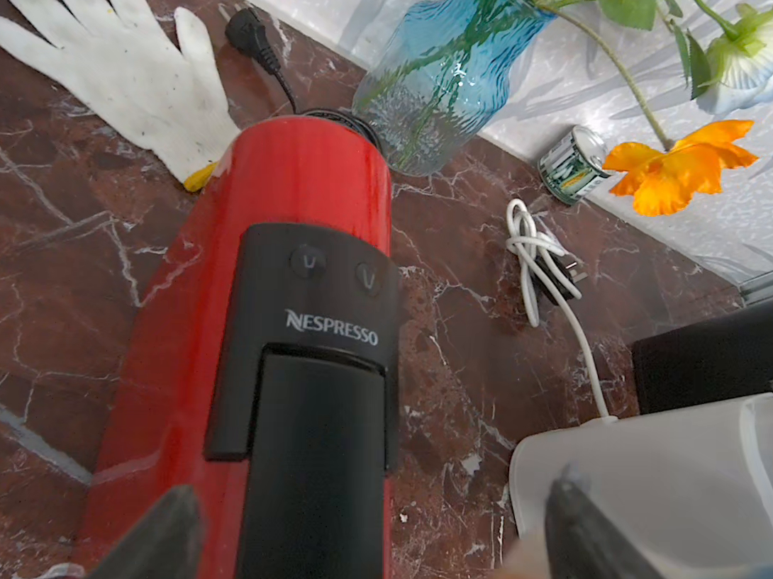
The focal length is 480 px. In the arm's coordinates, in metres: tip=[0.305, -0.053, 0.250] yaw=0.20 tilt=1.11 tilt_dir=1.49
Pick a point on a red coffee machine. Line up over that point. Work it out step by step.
Red coffee machine: at (230, 553)
Going straight down, the gripper lands at: (297, 520)
Error right in the image ≈ -0.015 m
Error up in the image ≈ -0.006 m
Image right, in the arm's axes = (cos(yaw), sin(yaw)) = (cos(0.20), sin(0.20)) = (0.980, 0.199)
Image up, in the arm's axes = (-sin(yaw), cos(yaw)) = (-0.199, 0.980)
Move = error right × image right + error up × image up = -0.015 × (0.980, 0.199) + (-0.006) × (-0.199, 0.980) = (-0.014, -0.009) m
New position = tip + move = (0.305, -0.053) + (-0.014, -0.009) = (0.291, -0.062) m
Distance to move = √((-0.014)² + (-0.009)²) = 0.017 m
Already lined up (within 0.02 m)? 0.017 < 0.02, so yes
